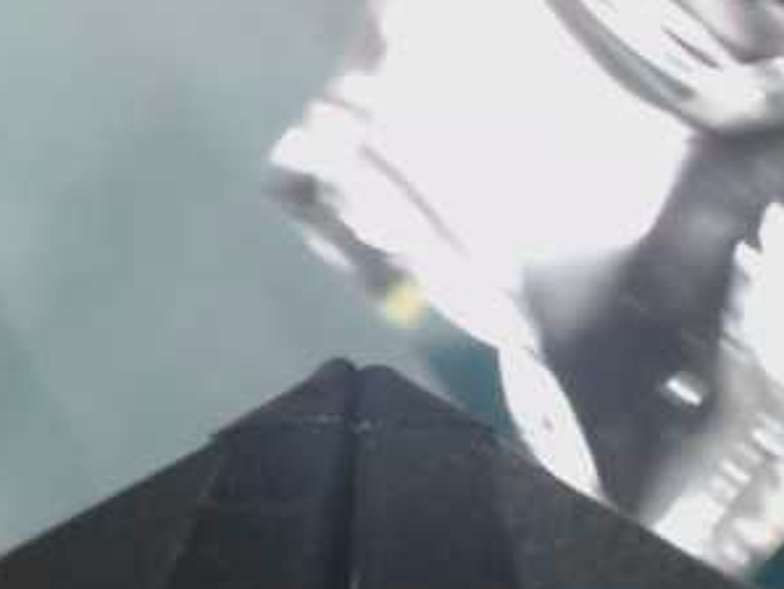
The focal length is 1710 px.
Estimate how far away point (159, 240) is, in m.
0.48
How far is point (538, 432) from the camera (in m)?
0.36
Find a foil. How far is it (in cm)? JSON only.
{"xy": [716, 216], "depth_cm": 32.8}
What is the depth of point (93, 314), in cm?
50.1
